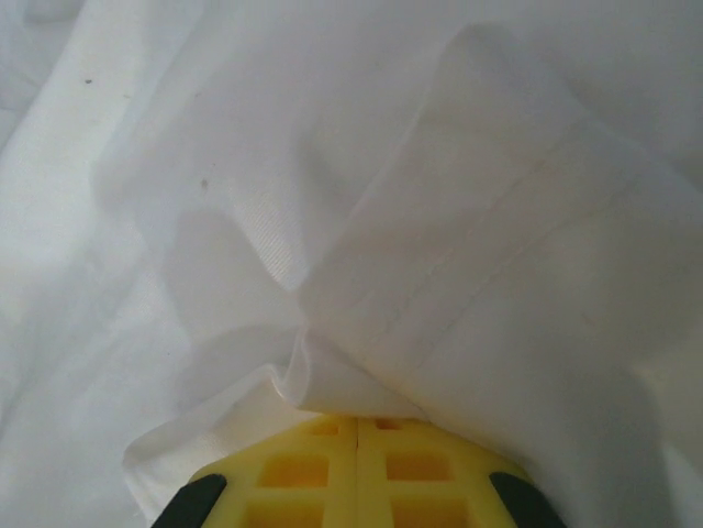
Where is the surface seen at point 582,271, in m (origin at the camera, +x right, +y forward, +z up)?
(0.037, 0.069, -0.001)

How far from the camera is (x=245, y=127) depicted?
107 millimetres

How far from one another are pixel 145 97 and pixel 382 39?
84 mm

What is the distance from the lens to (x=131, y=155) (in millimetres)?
138

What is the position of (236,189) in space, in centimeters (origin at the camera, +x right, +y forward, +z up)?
(-3.0, 11.2, 1.9)

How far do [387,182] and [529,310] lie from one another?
0.036m

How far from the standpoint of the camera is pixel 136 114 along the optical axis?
13.4 cm

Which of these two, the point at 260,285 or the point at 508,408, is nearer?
the point at 508,408

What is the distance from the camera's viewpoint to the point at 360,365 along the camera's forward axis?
0.293ft

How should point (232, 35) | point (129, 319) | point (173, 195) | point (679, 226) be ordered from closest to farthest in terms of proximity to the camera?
point (679, 226) → point (232, 35) → point (173, 195) → point (129, 319)

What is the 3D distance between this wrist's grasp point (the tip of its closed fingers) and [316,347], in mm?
20

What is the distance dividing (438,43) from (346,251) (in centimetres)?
4.3

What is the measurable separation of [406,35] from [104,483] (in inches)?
7.92

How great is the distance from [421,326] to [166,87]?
101mm

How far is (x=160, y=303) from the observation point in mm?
138

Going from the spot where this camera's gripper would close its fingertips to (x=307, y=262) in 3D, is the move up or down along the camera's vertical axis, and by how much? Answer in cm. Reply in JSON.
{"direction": "up", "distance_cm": 3.6}

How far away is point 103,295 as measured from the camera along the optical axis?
0.523 ft

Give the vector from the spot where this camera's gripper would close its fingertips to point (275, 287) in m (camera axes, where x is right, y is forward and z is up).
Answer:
(-0.021, 0.014, 0.030)

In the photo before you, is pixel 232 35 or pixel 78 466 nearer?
pixel 232 35

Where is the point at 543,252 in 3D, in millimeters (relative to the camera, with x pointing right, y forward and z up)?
(32, 73, 2)

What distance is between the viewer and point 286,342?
0.107m

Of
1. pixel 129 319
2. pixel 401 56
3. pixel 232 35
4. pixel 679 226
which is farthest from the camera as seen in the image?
pixel 129 319

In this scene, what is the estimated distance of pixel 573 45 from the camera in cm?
6.5

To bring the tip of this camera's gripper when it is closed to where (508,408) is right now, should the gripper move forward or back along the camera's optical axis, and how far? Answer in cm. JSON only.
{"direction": "back", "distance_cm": 2.1}

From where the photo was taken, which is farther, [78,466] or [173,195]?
[78,466]

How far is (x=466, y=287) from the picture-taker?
80 mm

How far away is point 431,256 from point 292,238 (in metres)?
0.036
